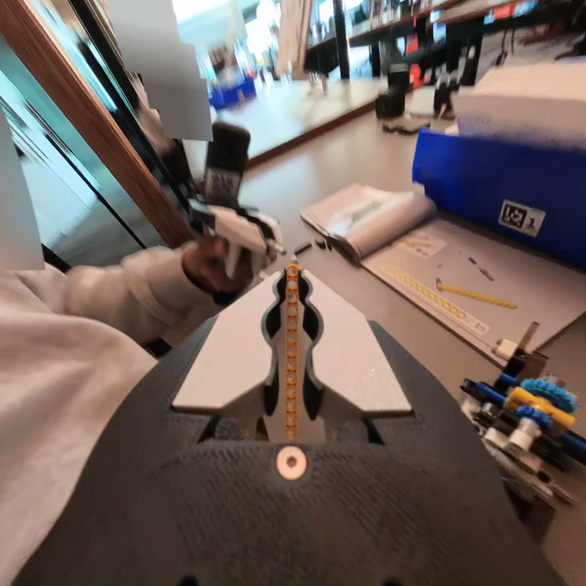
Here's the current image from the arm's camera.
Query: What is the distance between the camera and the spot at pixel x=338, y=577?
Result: The spot at pixel x=338, y=577 sits about 3.7 cm away.
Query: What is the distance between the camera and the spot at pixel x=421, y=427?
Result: The spot at pixel x=421, y=427 sits about 6.0 cm away.
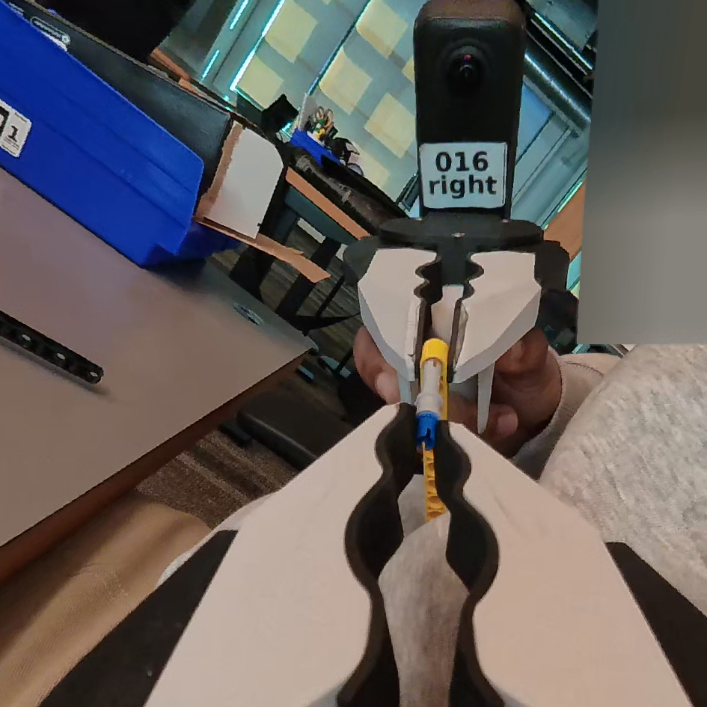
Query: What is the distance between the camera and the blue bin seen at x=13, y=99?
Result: The blue bin seen at x=13, y=99 sits about 53.2 cm away.
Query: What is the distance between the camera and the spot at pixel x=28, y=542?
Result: The spot at pixel x=28, y=542 sits about 22.9 cm away.
